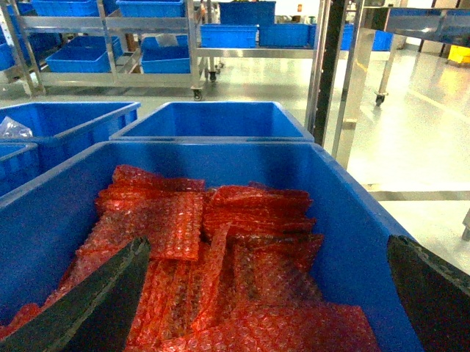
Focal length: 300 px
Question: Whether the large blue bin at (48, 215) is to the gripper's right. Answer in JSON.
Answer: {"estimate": false}

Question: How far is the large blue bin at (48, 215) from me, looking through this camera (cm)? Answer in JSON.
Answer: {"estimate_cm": 31.3}

